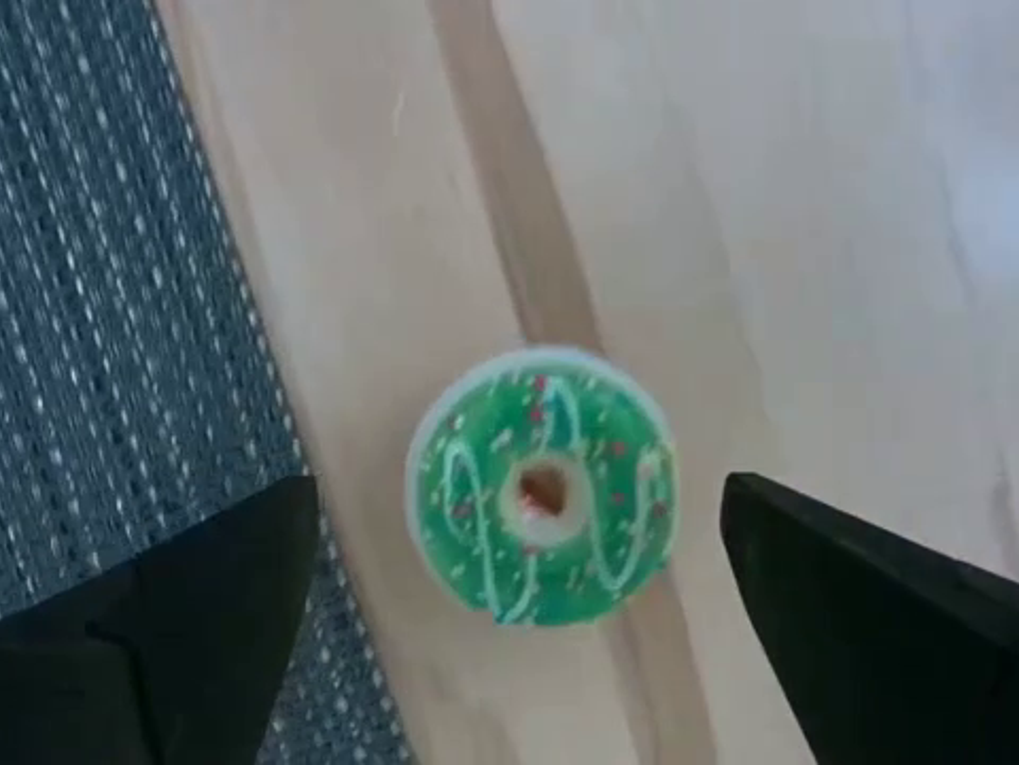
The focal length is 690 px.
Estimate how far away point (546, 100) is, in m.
0.134
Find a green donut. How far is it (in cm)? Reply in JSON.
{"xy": [540, 457], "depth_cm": 11.9}
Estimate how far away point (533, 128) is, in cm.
13.4
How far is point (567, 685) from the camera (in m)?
0.137
